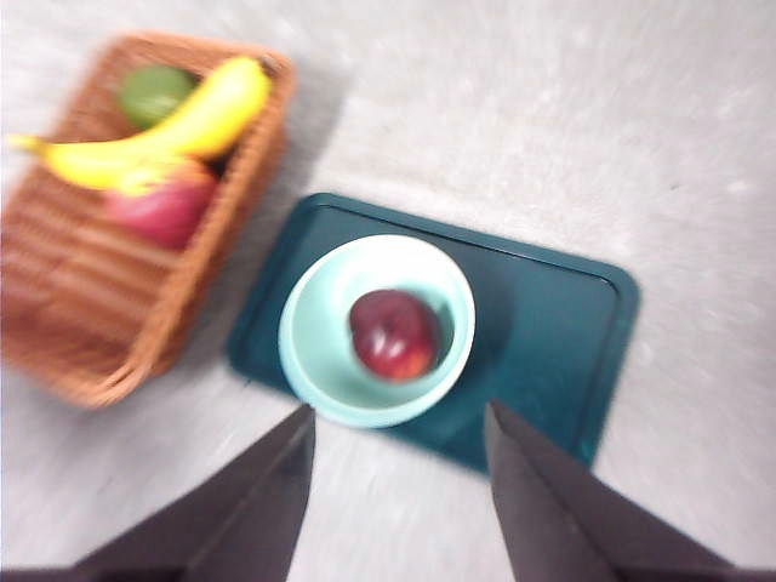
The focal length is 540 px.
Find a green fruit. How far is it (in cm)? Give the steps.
Position in the image: (155, 91)
Opposite edges: (126, 116), (174, 68)
Size in the image = sqrt((174 - 126)**2 + (116 - 68)**2) = 68 px
Physical size ~ 5.6 cm
Distance from the camera = focal length * physical size / size in the image = 540 * 5.6 / 68 = 44.5 cm
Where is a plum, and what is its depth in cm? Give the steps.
Position in the image: (394, 334)
Opposite edges: (389, 290), (401, 380)
Size in the image = sqrt((401 - 389)**2 + (380 - 290)**2) = 91 px
Physical size ~ 5.7 cm
Distance from the camera = focal length * physical size / size in the image = 540 * 5.7 / 91 = 33.8 cm
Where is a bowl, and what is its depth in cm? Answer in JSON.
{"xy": [318, 352], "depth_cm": 36.3}
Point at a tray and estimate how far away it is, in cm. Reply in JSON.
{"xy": [558, 352], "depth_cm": 36.0}
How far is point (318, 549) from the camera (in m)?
0.350
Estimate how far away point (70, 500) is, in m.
0.397
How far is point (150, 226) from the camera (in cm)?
39.3
